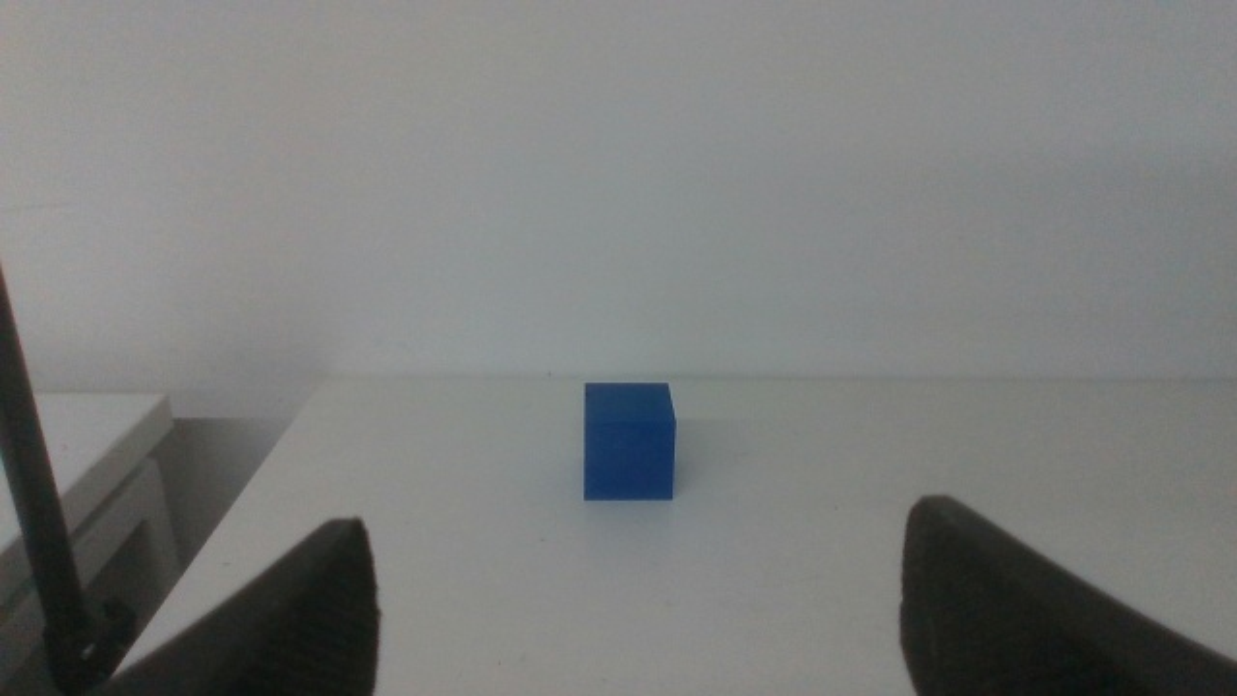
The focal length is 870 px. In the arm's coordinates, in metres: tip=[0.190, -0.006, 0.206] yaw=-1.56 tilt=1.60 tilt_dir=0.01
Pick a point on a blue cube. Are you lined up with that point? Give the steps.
Blue cube: pixel (632, 443)
Where the gripper would land if it went straight down: below the picture
Offset right in the picture ≈ 0.007 m
Offset up in the picture ≈ 0.330 m
Picture right, in the arm's axes = (cos(yaw), sin(yaw)) = (cos(-1.56), sin(-1.56)) = (0.011, -1.000)
Picture up, in the arm's axes = (-sin(yaw), cos(yaw)) = (1.000, 0.011)
Move = offset right × picture right + offset up × picture up = 0.007 × (0.011, -1.000) + 0.330 × (1.000, 0.011) = (0.330, -0.003) m
Target = tip + move = (0.190, -0.006) + (0.330, -0.003) = (0.520, -0.009) m
Distance to move = √(0.330² + (-0.003)²) = 0.330 m
Lined up (within 0.02 m)? 0.330 ≥ 0.02, so no
